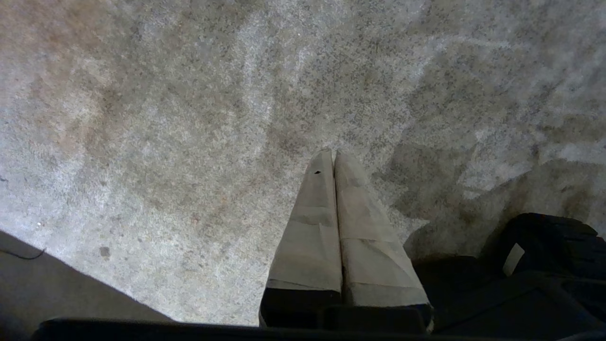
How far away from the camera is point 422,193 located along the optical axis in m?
0.45

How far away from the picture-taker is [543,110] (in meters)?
0.40

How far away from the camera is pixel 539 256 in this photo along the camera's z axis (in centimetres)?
38.7

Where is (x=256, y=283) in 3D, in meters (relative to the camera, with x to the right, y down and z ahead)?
(-0.080, 0.192, 0.537)

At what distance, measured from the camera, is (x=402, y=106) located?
403 mm

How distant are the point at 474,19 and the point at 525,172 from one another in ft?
0.73

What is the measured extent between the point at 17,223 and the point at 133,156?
26.2 centimetres

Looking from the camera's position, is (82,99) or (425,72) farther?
(82,99)

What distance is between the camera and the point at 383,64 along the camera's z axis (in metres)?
0.38

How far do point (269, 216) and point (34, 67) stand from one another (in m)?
0.38

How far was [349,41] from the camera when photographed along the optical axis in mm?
375

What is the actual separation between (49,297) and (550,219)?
2.767 feet

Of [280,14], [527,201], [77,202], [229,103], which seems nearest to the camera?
[280,14]

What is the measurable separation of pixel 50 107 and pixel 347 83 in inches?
16.28

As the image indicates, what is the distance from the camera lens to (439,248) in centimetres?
49.1

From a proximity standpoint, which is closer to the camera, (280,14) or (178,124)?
(280,14)

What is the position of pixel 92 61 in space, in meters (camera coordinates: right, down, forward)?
(-0.275, -0.148, 0.400)

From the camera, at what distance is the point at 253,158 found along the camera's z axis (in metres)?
0.44

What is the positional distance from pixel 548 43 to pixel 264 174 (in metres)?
0.39

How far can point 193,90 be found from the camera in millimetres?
409

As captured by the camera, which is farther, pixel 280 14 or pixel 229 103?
pixel 229 103

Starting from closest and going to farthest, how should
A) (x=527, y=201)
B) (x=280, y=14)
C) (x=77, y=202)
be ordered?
1. (x=280, y=14)
2. (x=527, y=201)
3. (x=77, y=202)

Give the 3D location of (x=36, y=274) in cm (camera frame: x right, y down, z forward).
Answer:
(-48.6, 18.3, 55.8)
